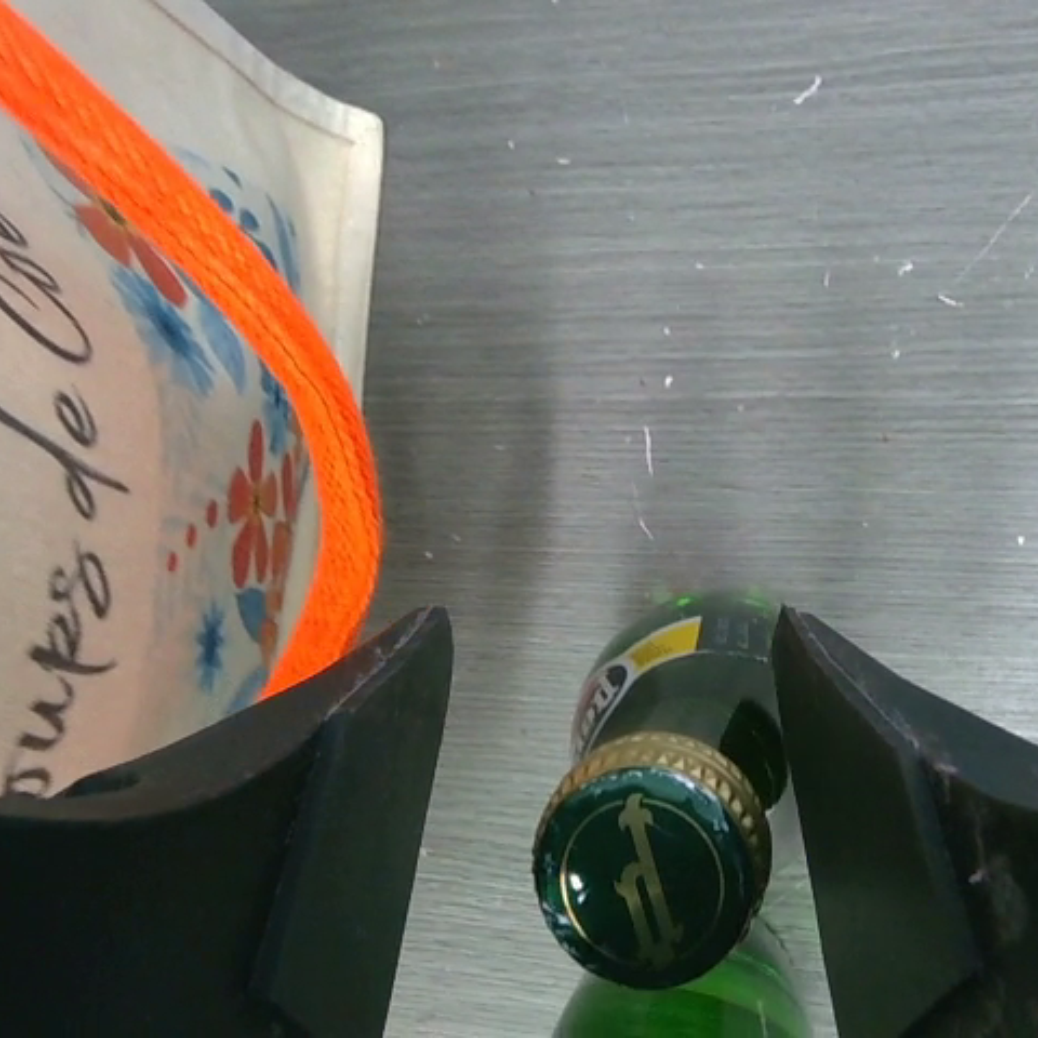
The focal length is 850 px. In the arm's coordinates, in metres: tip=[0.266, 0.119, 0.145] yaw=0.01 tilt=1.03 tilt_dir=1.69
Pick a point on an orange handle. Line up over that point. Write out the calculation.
Orange handle: at (11, 63)
Where the gripper would land: (689, 641)
Offset right in the image ≈ -0.075 m
Offset up in the image ≈ 0.079 m
Image right, in the arm's axes = (cos(yaw), sin(yaw)) = (cos(0.01), sin(0.01)) = (1.000, 0.010)
Image up, in the arm's axes = (-sin(yaw), cos(yaw)) = (-0.010, 1.000)
Move = offset right × image right + offset up × image up = -0.075 × (1.000, 0.010) + 0.079 × (-0.010, 1.000) = (-0.076, 0.078) m
Target = tip + move = (0.266, 0.119) + (-0.076, 0.078) = (0.190, 0.197) m
Distance to move = √((-0.076)² + 0.078²) = 0.109 m
Lined up to begin with (within 0.02 m)? 0.109 ≥ 0.02, so no
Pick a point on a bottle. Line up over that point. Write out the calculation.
Bottle: at (656, 831)
Where the gripper would land: (689, 641)
Offset right in the image ≈ 0.015 m, ignoring height (the point only appears left of the landing spot because of the viewpoint)
Offset up in the image ≈ -0.024 m
Image right, in the arm's axes = (cos(yaw), sin(yaw)) = (cos(0.01), sin(0.01)) = (1.000, 0.010)
Image up, in the arm's axes = (-sin(yaw), cos(yaw)) = (-0.010, 1.000)
Move = offset right × image right + offset up × image up = 0.015 × (1.000, 0.010) + (-0.024) × (-0.010, 1.000) = (0.015, -0.024) m
Target = tip + move = (0.266, 0.119) + (0.015, -0.024) = (0.281, 0.095) m
Distance to move = √(0.015² + (-0.024)²) = 0.028 m
Lined up to begin with (within 0.02 m)? 0.028 ≥ 0.02, so no
